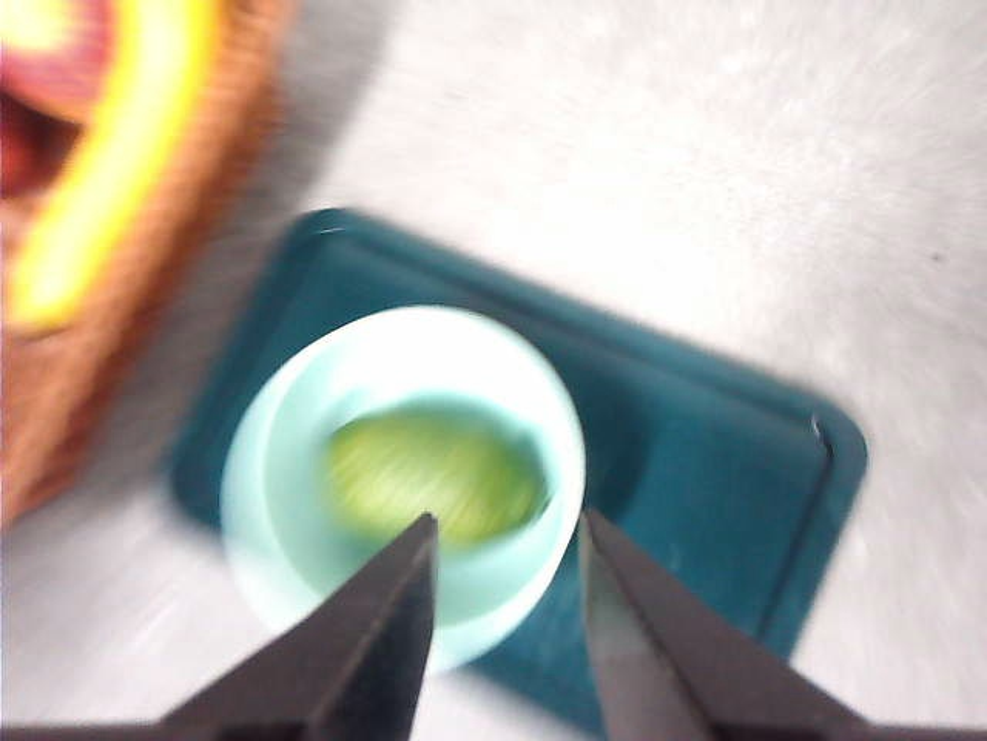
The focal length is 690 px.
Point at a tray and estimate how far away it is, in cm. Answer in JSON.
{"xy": [725, 465], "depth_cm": 27.5}
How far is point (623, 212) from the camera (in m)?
0.309
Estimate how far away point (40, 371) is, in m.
0.264
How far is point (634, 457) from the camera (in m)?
0.281
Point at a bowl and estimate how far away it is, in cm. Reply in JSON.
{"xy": [259, 517], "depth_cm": 24.6}
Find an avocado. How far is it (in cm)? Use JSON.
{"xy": [435, 474], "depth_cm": 23.9}
